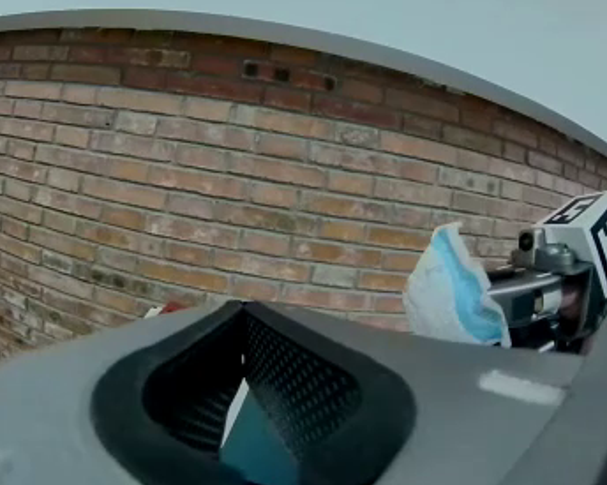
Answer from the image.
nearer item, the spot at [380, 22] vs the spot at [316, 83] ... spot at [380, 22]
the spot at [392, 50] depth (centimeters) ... 45.9
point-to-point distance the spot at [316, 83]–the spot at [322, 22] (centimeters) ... 16.5
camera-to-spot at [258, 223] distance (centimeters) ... 61.9
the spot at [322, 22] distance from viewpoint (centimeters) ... 40.7
